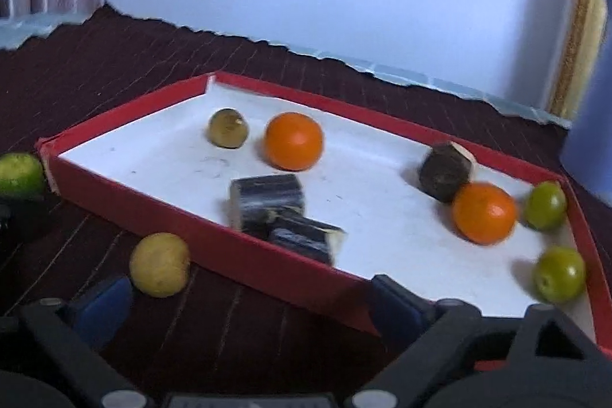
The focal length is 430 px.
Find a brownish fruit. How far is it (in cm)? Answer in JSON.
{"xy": [227, 128], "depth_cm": 30.9}
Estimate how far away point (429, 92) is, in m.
0.502
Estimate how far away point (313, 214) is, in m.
0.257
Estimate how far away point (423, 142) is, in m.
0.312
